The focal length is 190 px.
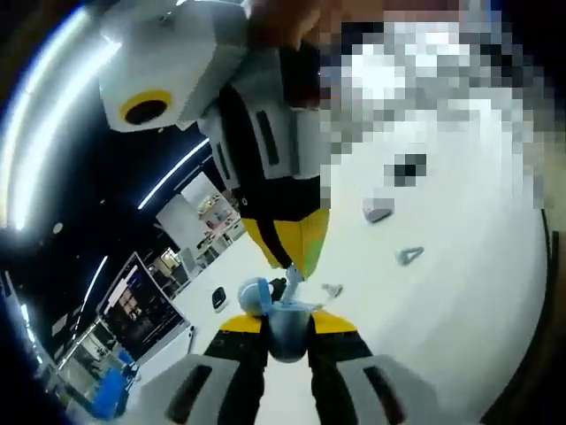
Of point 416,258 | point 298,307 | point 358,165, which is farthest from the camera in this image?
point 358,165

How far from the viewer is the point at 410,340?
0.335 feet

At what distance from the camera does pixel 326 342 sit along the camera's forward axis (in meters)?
0.070

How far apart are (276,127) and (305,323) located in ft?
0.311

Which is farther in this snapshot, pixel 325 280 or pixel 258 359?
pixel 325 280

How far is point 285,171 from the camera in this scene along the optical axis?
0.082 metres

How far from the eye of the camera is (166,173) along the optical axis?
323.6 cm

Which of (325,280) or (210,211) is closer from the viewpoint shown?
(325,280)

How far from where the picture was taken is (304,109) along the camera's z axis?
0.220 feet

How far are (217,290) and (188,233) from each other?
508.9cm

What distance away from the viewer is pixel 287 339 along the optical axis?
80mm

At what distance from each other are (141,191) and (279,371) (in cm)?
415.0

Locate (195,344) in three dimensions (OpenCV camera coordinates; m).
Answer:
(-0.209, 0.274, 0.323)

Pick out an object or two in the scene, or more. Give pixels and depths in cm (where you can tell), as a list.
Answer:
- white table (460, 292)
- pale blue earbud (294, 281): 12.8 cm
- light blue earbud case (281, 323): 8.2 cm

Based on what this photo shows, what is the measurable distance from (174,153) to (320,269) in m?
3.721

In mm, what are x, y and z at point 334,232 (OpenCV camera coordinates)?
(94, 15, 354)

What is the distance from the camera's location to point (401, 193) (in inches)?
11.24

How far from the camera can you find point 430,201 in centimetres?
21.0
